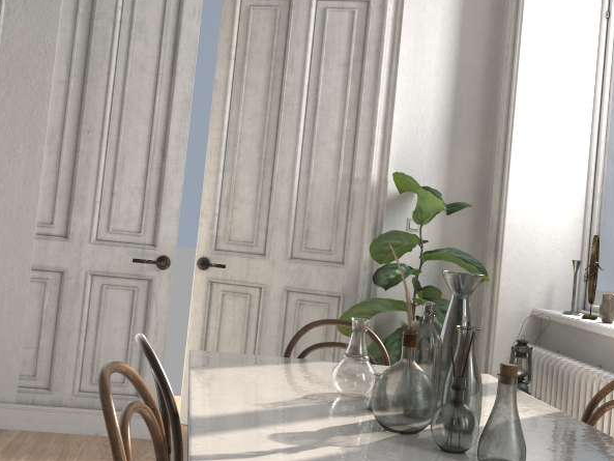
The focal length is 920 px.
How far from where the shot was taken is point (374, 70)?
5411 millimetres

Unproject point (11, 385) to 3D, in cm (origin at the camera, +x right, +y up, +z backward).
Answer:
(-163, -86, -514)

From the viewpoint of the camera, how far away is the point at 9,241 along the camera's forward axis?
5134mm

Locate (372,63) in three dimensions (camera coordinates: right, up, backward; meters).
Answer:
(0.39, 0.99, -5.42)

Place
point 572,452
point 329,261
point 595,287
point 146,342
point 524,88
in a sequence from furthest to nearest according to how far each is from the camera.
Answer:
point 329,261 → point 524,88 → point 595,287 → point 146,342 → point 572,452

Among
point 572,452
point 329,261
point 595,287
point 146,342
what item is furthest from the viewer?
point 329,261

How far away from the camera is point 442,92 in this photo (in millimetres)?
5441

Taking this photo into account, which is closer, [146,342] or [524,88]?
[146,342]

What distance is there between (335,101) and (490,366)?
178 cm

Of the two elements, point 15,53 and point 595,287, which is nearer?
point 595,287

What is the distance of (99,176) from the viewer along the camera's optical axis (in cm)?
521

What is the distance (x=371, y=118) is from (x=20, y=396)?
2.54m

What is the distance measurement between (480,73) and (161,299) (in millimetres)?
2315

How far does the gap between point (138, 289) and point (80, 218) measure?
0.52 meters

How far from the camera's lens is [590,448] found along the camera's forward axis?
224 centimetres

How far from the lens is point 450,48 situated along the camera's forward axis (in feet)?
17.9

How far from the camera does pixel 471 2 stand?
5.46 metres

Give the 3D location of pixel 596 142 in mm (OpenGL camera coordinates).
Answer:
(1632, 496, -5142)

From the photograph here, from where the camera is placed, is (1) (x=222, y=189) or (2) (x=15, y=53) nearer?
(2) (x=15, y=53)

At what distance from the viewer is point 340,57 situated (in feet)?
18.0

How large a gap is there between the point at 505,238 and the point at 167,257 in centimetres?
191

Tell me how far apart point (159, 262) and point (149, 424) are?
10.4 ft

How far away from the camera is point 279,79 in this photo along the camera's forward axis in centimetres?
559
